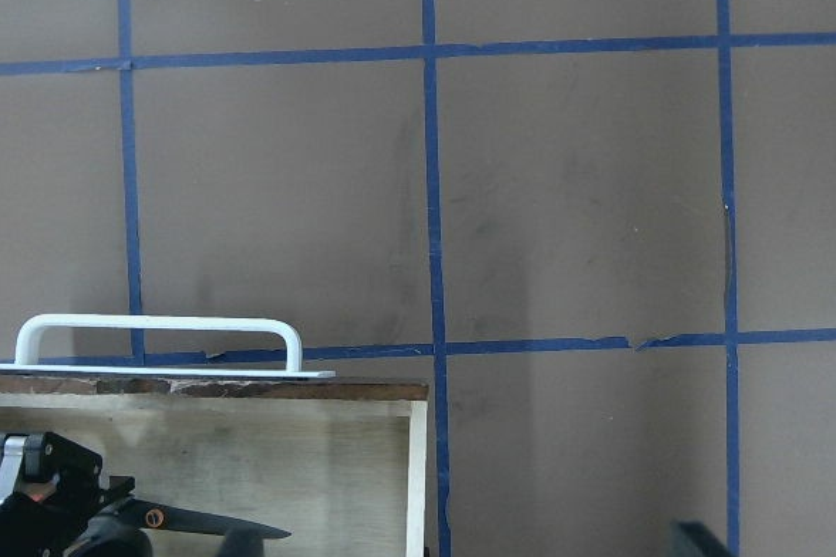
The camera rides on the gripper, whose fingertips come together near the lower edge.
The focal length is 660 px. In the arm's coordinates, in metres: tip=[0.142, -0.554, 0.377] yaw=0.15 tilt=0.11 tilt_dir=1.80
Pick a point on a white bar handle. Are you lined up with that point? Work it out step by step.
White bar handle: pixel (33, 328)
Going straight down, the gripper lands at: (432, 376)
Gap right in the image ~ -0.237 m
Gap up in the image ~ 0.048 m
Image right, in the arm's axes = (cos(yaw), sin(yaw)) = (cos(0.15), sin(0.15)) = (0.989, 0.149)
Image up, in the arm's axes = (-sin(yaw), cos(yaw)) = (-0.149, 0.989)
Move = gap right * image right + gap up * image up = -0.237 * (0.989, 0.149) + 0.048 * (-0.149, 0.989) = (-0.242, 0.012) m
Goal = tip + move = (0.142, -0.554) + (-0.242, 0.012) = (-0.100, -0.542) m
Distance to move = sqrt((-0.242)**2 + 0.012**2) = 0.242 m
Lined up (within 0.02 m)? 0.242 >= 0.02, so no
